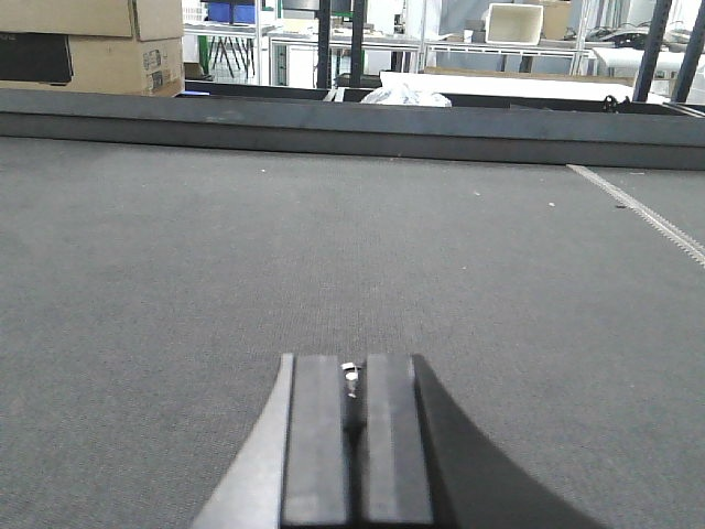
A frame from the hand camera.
1. How far apart, point to point, are the cylindrical capacitor at <350, 381> and the spot at <253, 257>, in cm?
44.5 cm or so.
2. Need to know the nearer one: the cylindrical capacitor at <350, 381> or the spot at <33, 442>.
Pretty sure it's the cylindrical capacitor at <350, 381>.
3. Estimate depth: the spot at <253, 257>. (Unit: cm)
Its depth is about 53.4 cm.
4. How far away from the viewer does the spot at <88, 127> sit, in cm?
That's 89.2 cm.
5. In this picture, how far from the camera is the spot at <275, 121>, in cm?
I'd estimate 88.1 cm.
